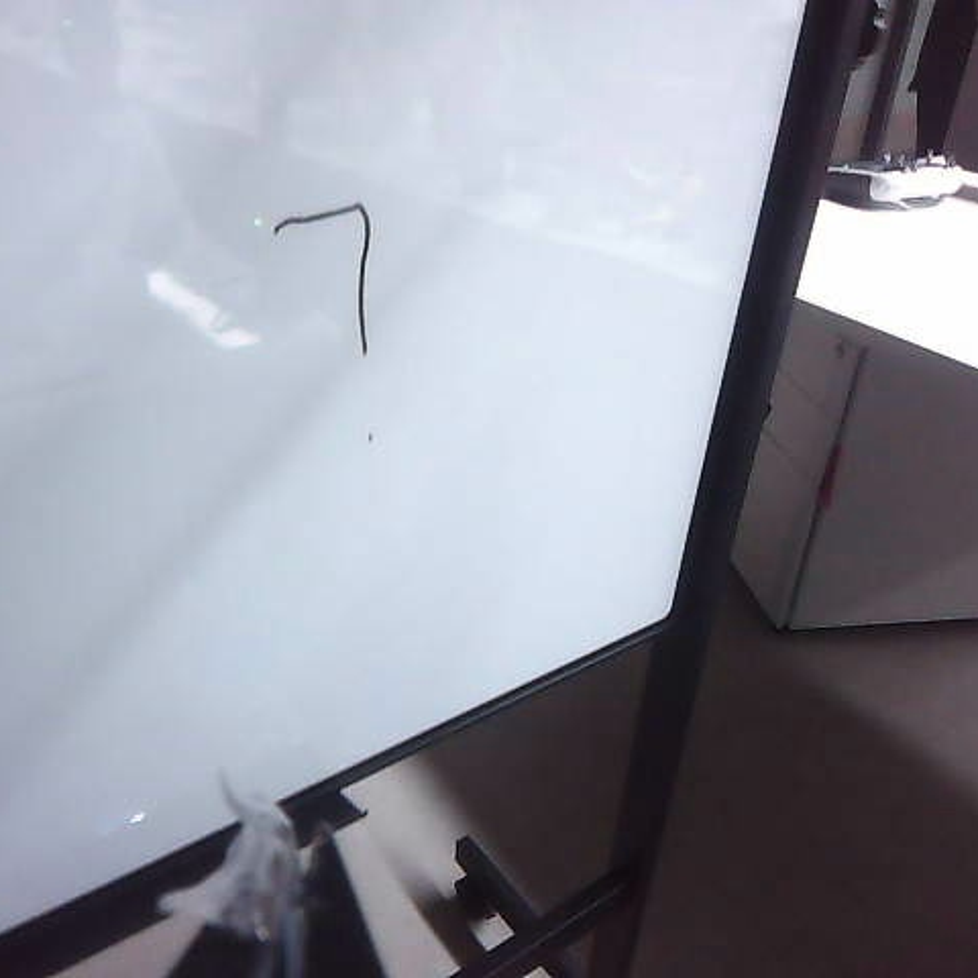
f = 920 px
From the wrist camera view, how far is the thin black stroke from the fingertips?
36.4 cm
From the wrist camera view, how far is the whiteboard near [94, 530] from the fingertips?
34.8 cm
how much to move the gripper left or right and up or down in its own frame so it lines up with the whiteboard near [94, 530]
12.6 cm to the left and 14.0 cm down
